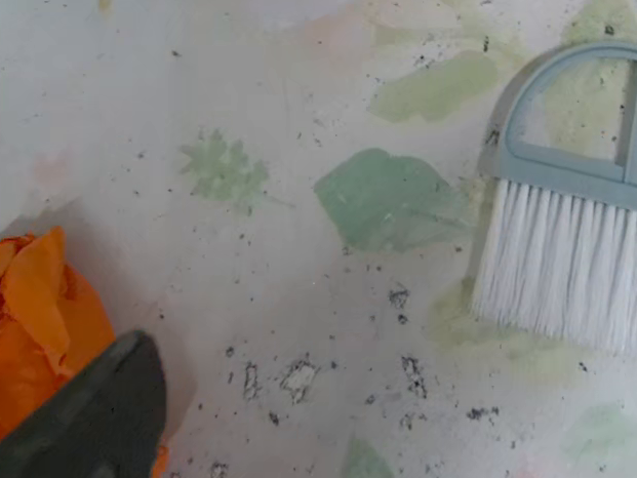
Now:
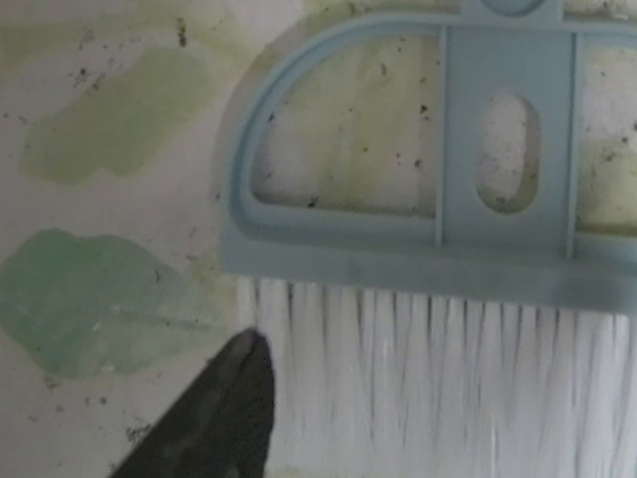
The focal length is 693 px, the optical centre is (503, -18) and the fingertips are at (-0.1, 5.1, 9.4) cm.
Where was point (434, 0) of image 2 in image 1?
out of view
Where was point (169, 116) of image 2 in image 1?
[467, 90]
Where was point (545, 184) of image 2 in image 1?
out of view
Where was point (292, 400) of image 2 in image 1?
[516, 274]
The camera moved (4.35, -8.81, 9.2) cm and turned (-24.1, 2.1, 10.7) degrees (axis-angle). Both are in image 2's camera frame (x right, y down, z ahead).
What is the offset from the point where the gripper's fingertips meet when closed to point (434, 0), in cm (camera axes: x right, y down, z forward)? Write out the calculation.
Match in image 1: out of view, so can't triangulate
Depth ≈ 13.1 cm
Right of the camera = (x − centre x) × depth ÷ focal length = (434 − 503) × 13.1 ÷ 693 = -1.3 cm
Down from the camera = (y − centre y) × depth ÷ focal length = (0 − (-18)) × 13.1 ÷ 693 = 0.3 cm
From the fingertips = (right, down, depth) − fingertips = (-1.3, 0.3, 13.1) − (-0.1, 5.1, 9.4) = (-1.2, -4.8, 3.7) cm
Between the fingers? no
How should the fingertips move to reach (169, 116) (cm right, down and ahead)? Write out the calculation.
Match in image 1: (467, 90)
Lens distortion: small
With the camera's turn undone = (467, 90) rotated by (24.1, -2.1, -10.7) degrees = (433, -198)
Parallax in y = -198 − 116 = -314 px
Pixels from centre = -198 − (-18) = -180 px
Depth = (focal length × move down − pixels from centre × move ahead) ÷ parallax = (693 × (-8.81) − (-180) × 9.2) ÷ (-314) = (-6105.33 − (-1656)) ÷ (-314) = -4449.33 ÷ (-314) = 14.2 cm
Right of the camera ≈ -6.8 cm
Down from the camera ≈ 2.6 cm
From the fingertips = (right, down, depth) − fingertips = (-6.8, 2.6, 14.2) − (-0.1, 5.1, 9.4) = (-6.7, -2.5, 4.8) cm
Between the fingers? no
